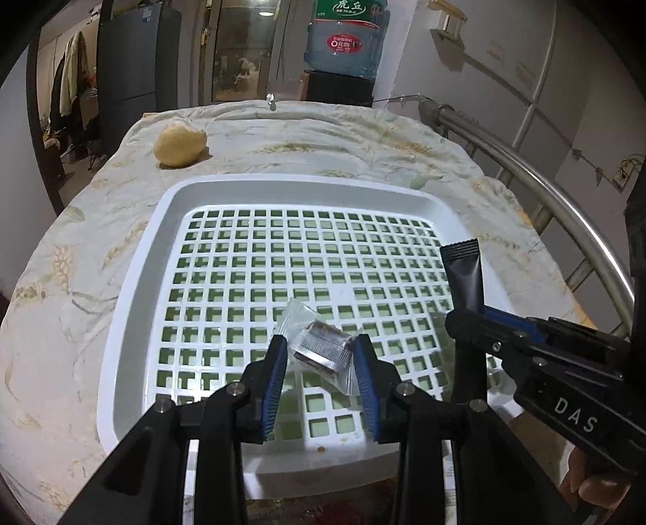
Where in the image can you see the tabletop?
[72,282]

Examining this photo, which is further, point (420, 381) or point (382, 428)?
point (420, 381)

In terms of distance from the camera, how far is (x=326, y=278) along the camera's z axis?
195mm

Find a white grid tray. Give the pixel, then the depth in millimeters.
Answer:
[137,282], 134 millimeters

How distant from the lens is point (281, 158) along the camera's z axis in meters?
0.331

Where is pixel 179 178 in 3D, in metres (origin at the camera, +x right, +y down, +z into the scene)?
(-0.184, -0.131, 0.271)

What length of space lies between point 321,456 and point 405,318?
0.119 m

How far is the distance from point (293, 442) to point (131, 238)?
229 millimetres

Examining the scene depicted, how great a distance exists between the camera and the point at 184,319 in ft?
0.495

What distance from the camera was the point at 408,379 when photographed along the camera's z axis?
0.152 meters

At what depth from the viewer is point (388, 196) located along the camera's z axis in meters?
0.258

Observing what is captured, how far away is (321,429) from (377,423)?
0.072 metres

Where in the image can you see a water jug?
[343,36]

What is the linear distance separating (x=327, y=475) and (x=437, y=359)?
11.7 cm

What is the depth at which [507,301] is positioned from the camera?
7.34 inches

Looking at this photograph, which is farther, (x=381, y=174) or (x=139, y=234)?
(x=381, y=174)

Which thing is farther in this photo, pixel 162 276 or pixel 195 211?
pixel 195 211

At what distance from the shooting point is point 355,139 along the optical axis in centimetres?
43.6

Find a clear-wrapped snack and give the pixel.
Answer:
(318,347)

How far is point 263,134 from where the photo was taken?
394 millimetres

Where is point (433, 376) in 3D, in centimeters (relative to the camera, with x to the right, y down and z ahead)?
(8.2, 7.1, 15.4)
